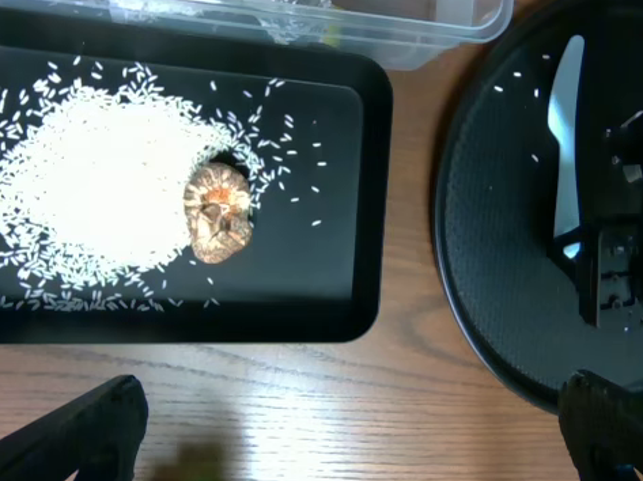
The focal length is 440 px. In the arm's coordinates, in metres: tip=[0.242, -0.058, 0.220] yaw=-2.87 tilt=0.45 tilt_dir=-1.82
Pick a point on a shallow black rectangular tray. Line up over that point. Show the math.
Shallow black rectangular tray: pixel (298, 286)
Where the gripper would land: (279, 265)
Offset right in the picture ≈ 0.013 m
Offset up in the picture ≈ -0.016 m
Picture right, in the arm's axes = (cos(yaw), sin(yaw)) = (cos(-2.87), sin(-2.87)) = (-0.963, -0.268)
Picture up, in the arm's axes = (-sin(yaw), cos(yaw)) = (0.268, -0.963)
Move = offset right × picture right + offset up × picture up = 0.013 × (-0.963, -0.268) + (-0.016) × (0.268, -0.963) = (-0.017, 0.012) m
Goal = tip + move = (0.242, -0.058) + (-0.017, 0.012) = (0.225, -0.046) m
Length of the move = √((-0.017)² + 0.012²) = 0.021 m
Lined up to begin with (within 0.02 m)? 0.021 ≥ 0.02, so no
